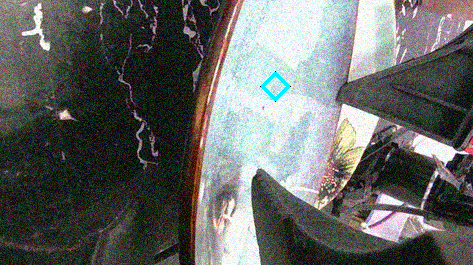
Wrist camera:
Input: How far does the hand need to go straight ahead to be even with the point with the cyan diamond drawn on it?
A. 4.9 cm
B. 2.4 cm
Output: A.
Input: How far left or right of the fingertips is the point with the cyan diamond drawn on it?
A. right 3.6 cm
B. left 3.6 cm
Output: A.
